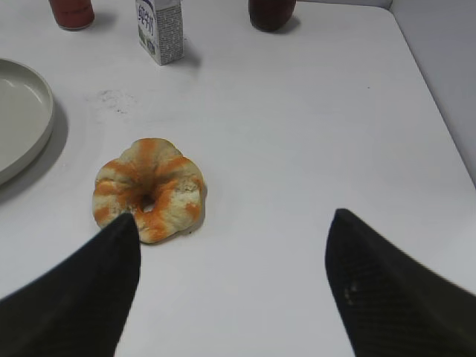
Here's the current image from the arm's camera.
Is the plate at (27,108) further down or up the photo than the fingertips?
up
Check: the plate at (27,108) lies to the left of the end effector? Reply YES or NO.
YES
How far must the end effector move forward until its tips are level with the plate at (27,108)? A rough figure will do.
~32 cm
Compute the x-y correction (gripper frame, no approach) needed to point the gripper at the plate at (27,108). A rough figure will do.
24 cm left and 4 cm down
